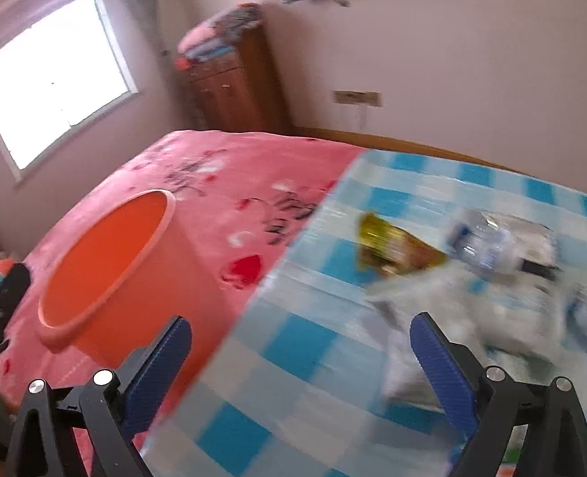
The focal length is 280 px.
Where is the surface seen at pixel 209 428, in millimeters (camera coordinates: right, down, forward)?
(-78, 171, 200)

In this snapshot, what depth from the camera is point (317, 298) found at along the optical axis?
27.8 cm

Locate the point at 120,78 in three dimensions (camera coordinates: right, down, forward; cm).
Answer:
(-168.9, -154.6, 196.7)

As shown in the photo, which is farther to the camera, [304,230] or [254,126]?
[254,126]

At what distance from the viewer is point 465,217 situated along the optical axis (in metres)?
0.232

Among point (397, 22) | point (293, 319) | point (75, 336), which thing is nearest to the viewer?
point (75, 336)

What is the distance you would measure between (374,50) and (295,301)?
149.8 centimetres

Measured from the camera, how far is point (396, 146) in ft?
5.132

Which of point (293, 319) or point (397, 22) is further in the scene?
point (397, 22)

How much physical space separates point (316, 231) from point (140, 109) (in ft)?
8.629

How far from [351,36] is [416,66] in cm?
41.4

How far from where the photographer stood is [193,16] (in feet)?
6.185

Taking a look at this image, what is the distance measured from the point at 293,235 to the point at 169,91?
8.370 ft

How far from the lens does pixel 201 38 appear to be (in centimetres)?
143.6

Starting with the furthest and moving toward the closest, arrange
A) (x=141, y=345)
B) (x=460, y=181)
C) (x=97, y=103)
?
(x=97, y=103), (x=460, y=181), (x=141, y=345)

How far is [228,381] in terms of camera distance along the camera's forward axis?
9.16 inches

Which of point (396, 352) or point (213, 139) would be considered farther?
point (213, 139)

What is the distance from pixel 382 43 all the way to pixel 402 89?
282mm

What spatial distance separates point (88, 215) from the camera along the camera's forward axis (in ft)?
3.467

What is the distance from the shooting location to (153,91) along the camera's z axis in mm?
2149

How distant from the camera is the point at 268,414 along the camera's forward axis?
0.202 metres

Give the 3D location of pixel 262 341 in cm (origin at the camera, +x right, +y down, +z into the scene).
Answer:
(-3.1, 10.0, 25.7)

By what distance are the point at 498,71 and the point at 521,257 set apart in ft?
4.018
